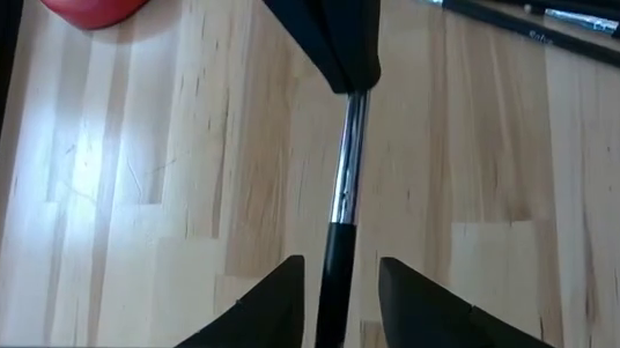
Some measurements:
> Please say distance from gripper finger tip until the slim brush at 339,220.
about 2.0 cm
